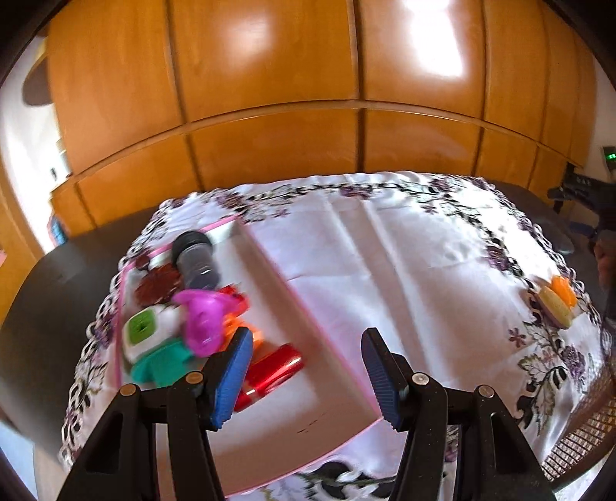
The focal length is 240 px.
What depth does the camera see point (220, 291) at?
~22.6 cm
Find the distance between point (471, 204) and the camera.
~38.2 cm
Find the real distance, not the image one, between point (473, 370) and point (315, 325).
~15.5 cm
